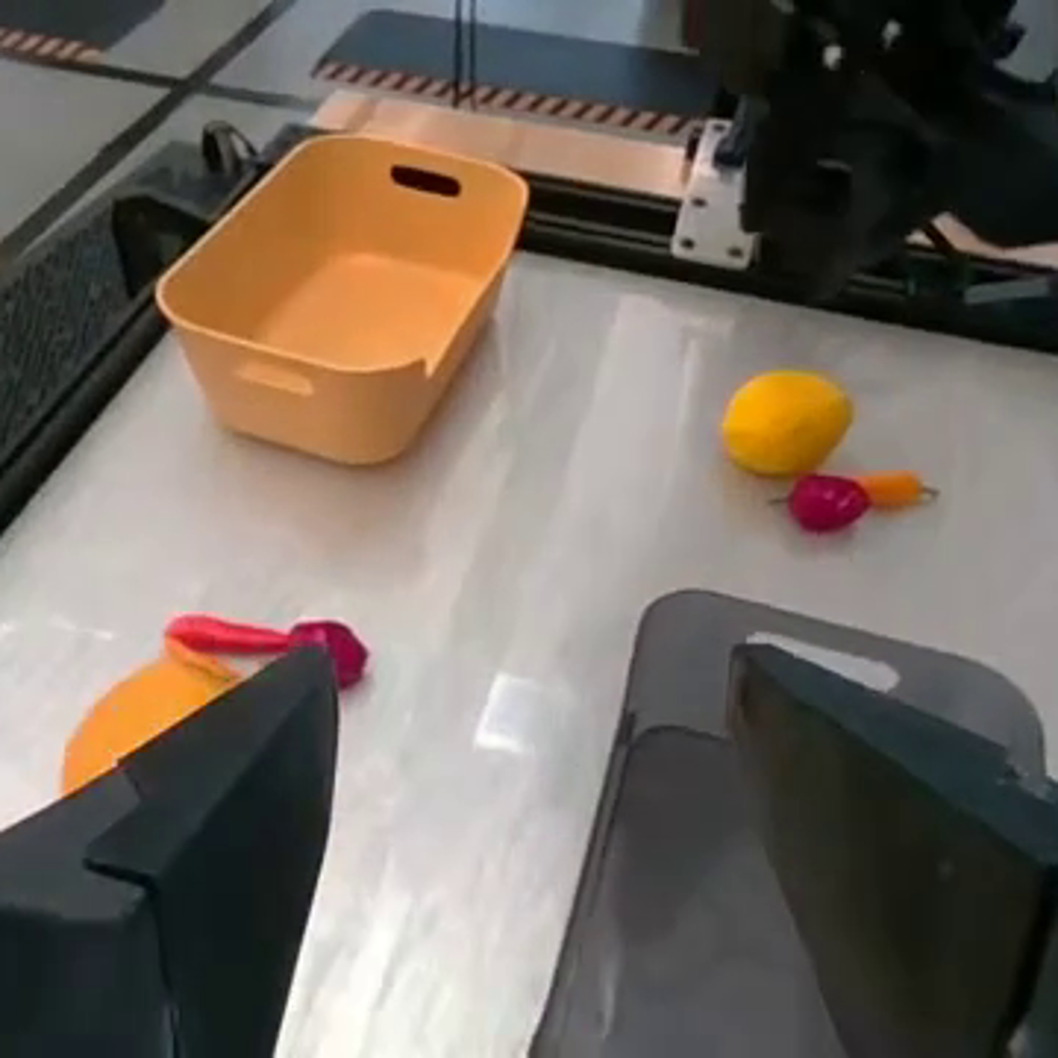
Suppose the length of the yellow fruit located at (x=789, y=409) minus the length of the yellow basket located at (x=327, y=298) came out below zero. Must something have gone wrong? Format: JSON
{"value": "no"}

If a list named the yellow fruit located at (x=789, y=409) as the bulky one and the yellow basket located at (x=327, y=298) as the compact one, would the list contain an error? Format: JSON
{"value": "yes"}

